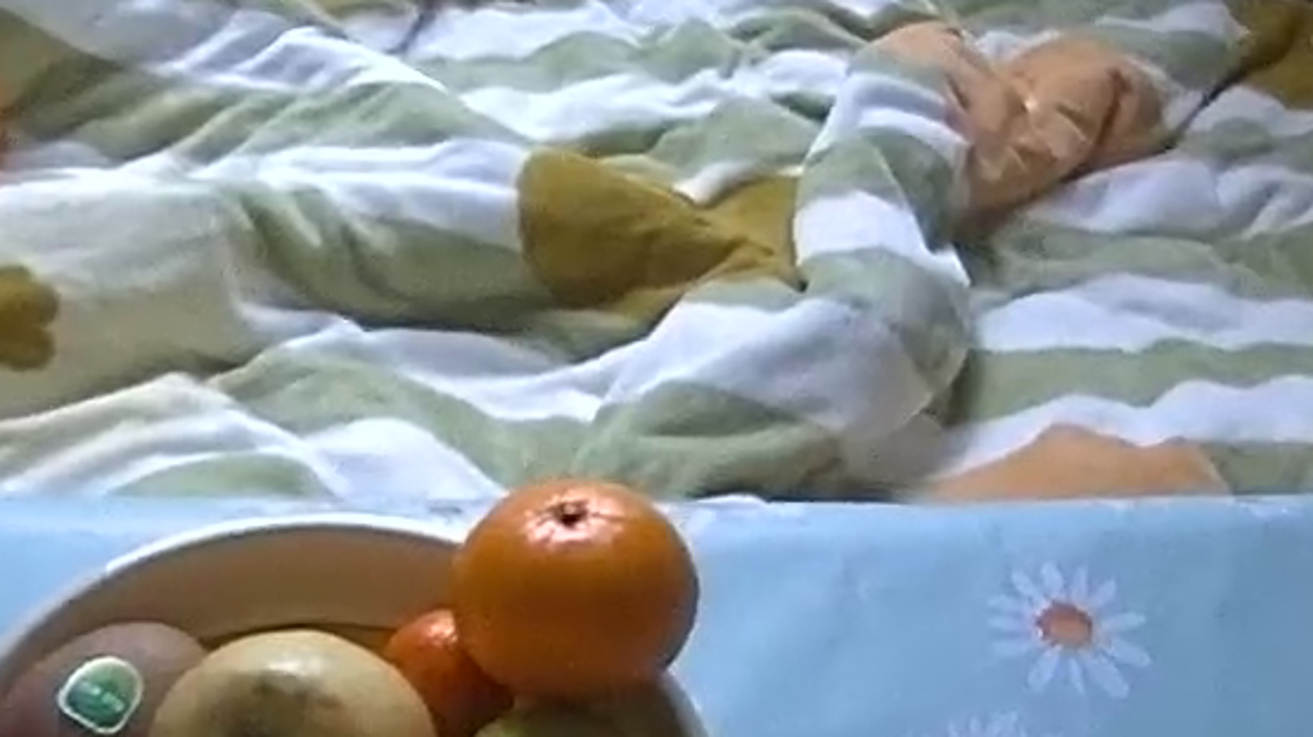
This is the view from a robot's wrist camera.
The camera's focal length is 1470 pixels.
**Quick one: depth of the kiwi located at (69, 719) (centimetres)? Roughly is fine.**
34 centimetres

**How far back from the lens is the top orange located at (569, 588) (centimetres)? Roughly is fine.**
33 centimetres

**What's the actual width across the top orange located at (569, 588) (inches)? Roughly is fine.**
2 inches

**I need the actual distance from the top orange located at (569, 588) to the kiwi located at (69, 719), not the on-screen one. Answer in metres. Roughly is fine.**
0.13 metres

